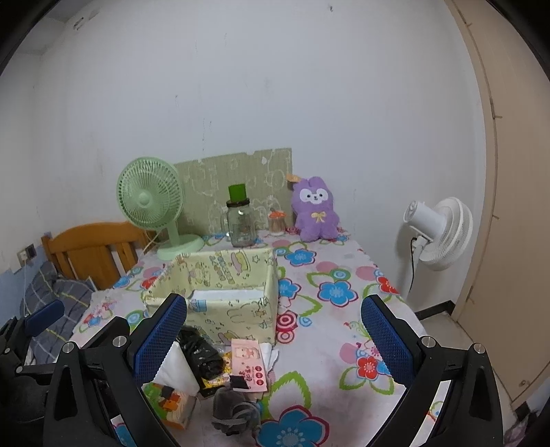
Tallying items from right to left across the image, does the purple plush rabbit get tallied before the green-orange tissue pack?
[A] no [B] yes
[B] yes
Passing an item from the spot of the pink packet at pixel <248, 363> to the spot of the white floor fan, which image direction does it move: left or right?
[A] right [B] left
[A] right
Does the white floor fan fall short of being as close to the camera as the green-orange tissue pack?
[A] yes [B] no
[A] yes
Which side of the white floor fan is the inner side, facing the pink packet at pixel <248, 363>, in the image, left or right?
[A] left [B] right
[A] left
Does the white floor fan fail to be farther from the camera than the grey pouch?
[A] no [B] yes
[A] no
